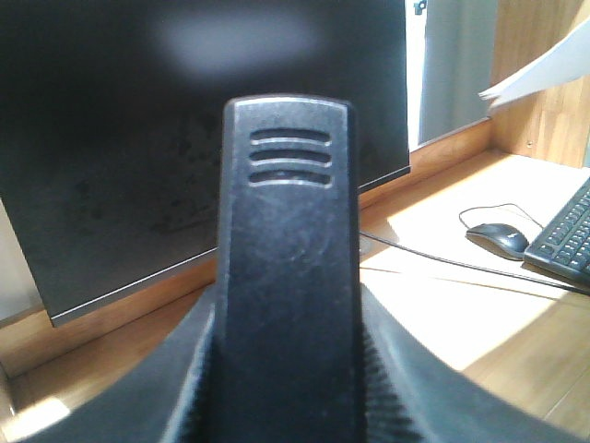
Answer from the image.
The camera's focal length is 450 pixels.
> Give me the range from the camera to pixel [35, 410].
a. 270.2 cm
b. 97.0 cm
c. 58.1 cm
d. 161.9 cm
c
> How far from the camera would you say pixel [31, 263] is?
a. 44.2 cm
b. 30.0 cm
a
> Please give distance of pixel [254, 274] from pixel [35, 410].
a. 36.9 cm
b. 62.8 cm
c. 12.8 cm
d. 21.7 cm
b
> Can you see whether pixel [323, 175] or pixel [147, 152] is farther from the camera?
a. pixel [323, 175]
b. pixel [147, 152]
b
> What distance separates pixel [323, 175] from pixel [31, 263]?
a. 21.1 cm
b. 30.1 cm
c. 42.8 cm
c
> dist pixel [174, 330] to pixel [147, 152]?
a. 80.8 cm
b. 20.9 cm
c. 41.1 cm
c
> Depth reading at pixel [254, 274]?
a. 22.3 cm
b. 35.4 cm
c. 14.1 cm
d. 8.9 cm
d
